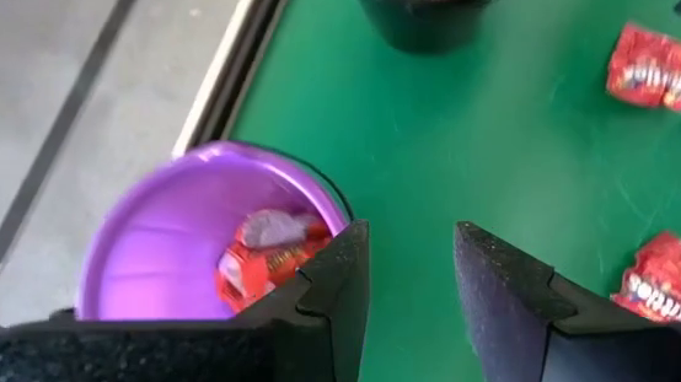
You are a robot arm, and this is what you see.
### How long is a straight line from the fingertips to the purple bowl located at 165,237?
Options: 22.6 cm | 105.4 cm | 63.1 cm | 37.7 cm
22.6 cm

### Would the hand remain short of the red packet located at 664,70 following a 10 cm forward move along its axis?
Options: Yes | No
Yes

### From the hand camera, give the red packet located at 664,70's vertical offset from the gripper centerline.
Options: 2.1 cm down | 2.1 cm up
2.1 cm up

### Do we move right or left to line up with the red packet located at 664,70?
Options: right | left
right

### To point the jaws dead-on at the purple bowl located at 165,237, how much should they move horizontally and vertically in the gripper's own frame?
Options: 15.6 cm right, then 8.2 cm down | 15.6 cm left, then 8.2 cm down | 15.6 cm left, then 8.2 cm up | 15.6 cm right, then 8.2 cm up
15.6 cm left, then 8.2 cm down

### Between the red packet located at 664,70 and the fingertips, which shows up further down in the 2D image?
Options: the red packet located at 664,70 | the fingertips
the fingertips

